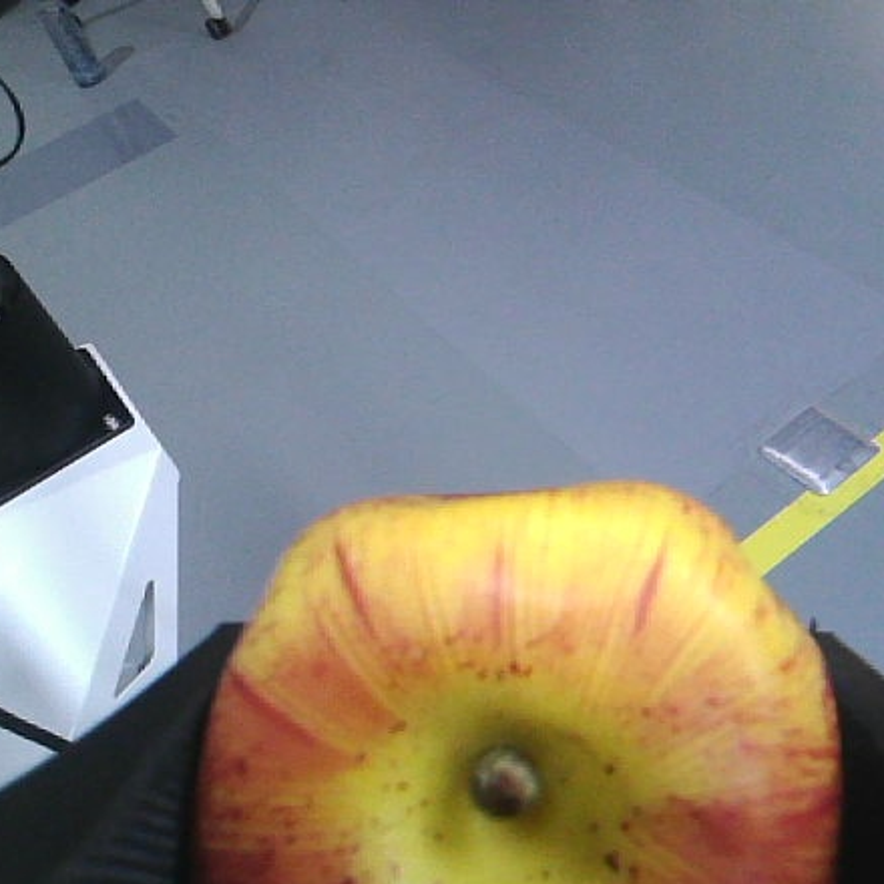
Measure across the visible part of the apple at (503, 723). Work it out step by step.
True size ≈ 6.0 cm
Edge pixels: (207, 723), (834, 723)
Size in the image = 834 − 207 = 627 px
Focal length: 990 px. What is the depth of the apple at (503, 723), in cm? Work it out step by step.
Distance from the camera = focal length × true size ÷ size in the image = 990 × 6.0 ÷ 627 = 9.5 cm
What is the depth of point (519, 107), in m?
2.114
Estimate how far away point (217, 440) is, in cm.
159.5
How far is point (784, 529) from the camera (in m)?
1.316
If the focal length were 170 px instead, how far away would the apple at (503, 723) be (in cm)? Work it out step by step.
Distance from the camera = focal length × true size ÷ size in the image = 170 × 6.0 ÷ 627 = 1.6 cm
